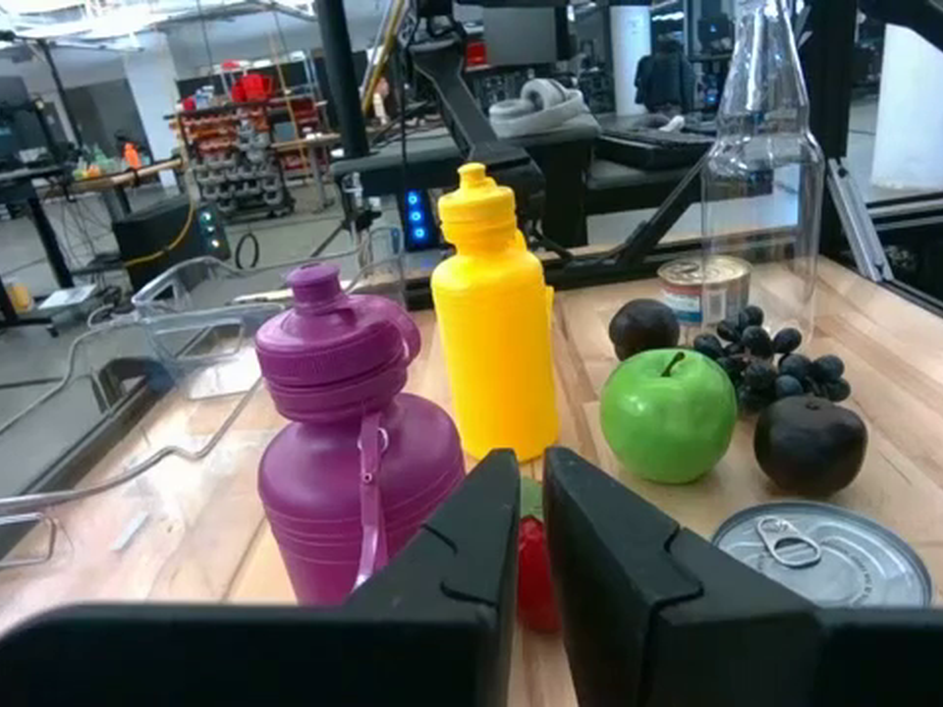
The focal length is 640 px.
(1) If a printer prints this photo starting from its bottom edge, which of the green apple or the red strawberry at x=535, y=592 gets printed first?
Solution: the red strawberry
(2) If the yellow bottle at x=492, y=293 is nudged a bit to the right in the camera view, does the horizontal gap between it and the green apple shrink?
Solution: yes
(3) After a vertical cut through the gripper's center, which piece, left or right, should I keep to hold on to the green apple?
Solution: right
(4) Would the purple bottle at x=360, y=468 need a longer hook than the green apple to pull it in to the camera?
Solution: no
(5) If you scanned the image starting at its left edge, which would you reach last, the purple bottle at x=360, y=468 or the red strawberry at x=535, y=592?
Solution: the red strawberry
